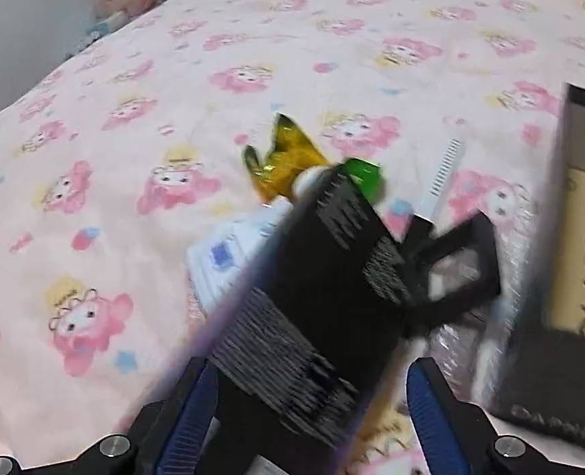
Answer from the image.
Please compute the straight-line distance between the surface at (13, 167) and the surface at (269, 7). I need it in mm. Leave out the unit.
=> 581
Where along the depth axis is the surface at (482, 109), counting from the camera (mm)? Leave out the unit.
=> 410
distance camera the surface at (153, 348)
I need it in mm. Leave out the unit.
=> 287
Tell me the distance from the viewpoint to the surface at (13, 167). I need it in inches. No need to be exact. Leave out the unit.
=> 20
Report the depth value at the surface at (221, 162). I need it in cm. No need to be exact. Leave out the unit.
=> 42
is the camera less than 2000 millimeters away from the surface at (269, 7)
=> Yes
